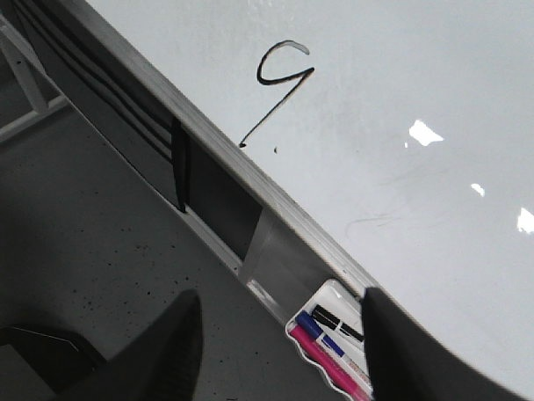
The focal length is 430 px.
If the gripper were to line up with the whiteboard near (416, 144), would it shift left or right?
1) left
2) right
2)

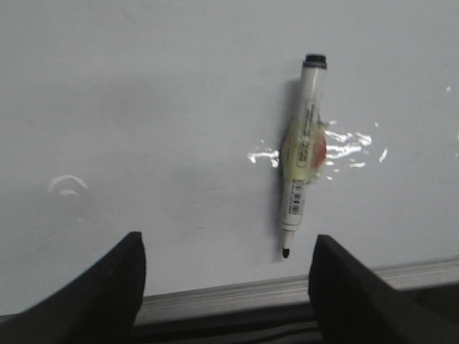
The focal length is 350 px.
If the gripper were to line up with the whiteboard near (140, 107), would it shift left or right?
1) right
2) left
2)

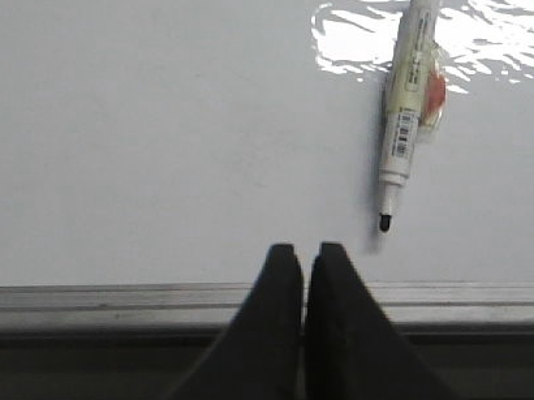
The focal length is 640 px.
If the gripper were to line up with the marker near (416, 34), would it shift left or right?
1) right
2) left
1)

